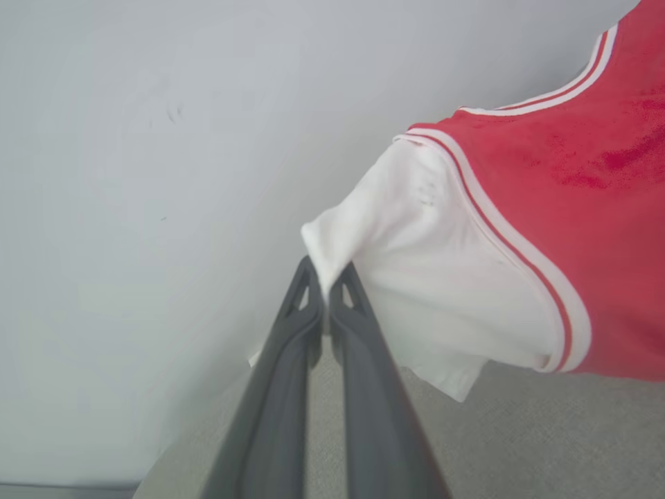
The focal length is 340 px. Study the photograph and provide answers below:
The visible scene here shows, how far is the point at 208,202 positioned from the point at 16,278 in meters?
0.255

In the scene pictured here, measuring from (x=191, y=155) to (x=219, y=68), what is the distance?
0.110 m

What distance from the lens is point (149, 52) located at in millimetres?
350

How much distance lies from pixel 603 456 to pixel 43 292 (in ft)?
2.071

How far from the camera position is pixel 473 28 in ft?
1.559

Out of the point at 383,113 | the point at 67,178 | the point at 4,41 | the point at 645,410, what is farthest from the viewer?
the point at 383,113

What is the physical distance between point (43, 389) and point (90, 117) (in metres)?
0.449

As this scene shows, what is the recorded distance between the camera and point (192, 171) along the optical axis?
1.437 ft

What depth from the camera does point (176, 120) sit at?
1.301 feet

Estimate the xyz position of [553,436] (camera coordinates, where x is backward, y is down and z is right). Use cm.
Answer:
(-26.1, 14.9, 17.5)

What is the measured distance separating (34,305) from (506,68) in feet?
2.562

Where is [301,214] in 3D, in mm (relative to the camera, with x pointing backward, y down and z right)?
(-541, -56, -49)

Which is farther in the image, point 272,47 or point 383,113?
point 383,113

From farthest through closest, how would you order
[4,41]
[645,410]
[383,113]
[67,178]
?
[383,113]
[67,178]
[4,41]
[645,410]

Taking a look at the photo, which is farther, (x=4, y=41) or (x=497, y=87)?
(x=497, y=87)

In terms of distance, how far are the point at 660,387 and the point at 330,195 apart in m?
0.440

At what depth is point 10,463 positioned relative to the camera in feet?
1.853

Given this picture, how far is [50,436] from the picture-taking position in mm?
551

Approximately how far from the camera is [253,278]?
58.0 cm

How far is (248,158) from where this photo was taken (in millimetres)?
457

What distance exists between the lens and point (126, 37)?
1.098 feet

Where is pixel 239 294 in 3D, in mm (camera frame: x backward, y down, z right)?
(-589, 77, -160)

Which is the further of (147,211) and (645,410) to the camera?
(147,211)
